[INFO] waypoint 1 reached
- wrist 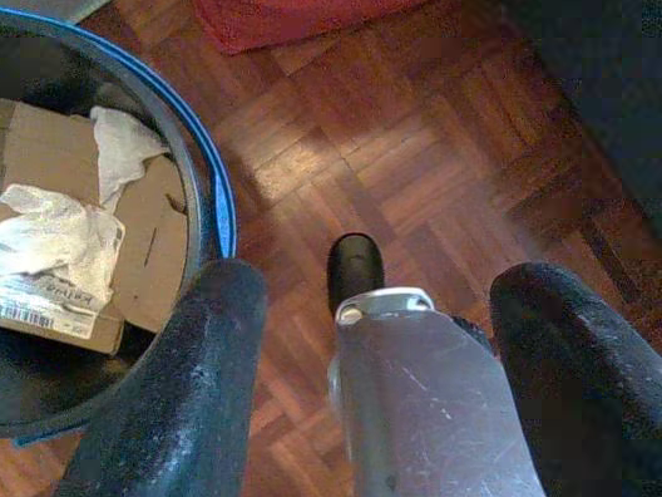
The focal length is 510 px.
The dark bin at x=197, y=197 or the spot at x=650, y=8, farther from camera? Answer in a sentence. The spot at x=650, y=8, it's more distant.
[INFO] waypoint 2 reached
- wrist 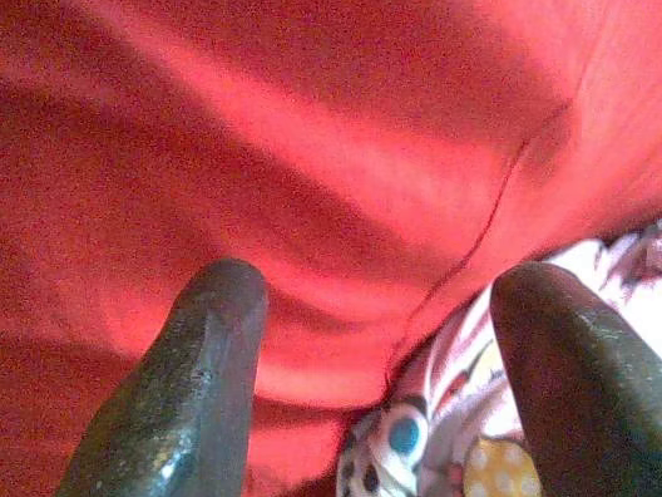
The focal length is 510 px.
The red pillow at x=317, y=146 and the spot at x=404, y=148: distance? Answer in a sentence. They're about 3.4 cm apart.
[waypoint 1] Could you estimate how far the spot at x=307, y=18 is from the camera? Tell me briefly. Close to 57.9 cm.
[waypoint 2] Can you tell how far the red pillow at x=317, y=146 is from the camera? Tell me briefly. 14.1 cm or so.
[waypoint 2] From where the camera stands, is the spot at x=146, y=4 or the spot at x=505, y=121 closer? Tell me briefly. Closer: the spot at x=146, y=4
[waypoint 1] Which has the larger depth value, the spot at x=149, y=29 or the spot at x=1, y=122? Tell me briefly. Probably the spot at x=149, y=29.
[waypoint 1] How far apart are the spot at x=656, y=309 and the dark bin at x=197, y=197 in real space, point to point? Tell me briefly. approx 59.8 cm
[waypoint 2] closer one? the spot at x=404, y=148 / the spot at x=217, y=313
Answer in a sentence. It's the spot at x=217, y=313.
